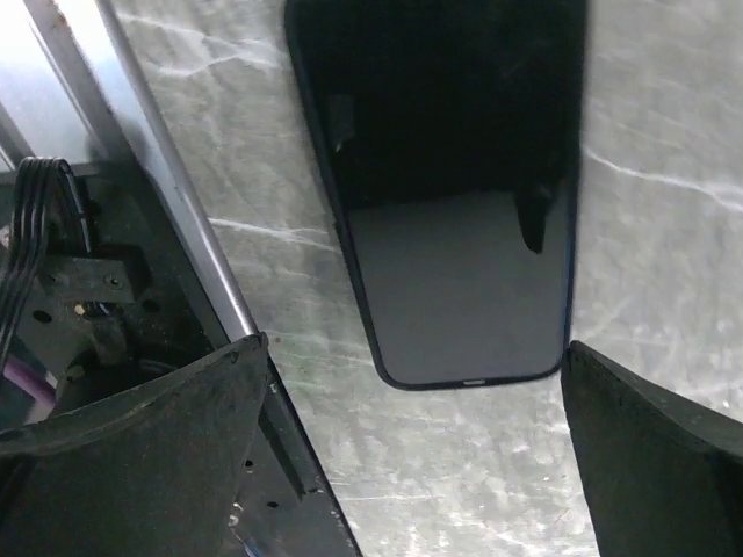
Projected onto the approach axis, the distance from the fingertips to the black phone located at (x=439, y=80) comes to 4.5 cm.
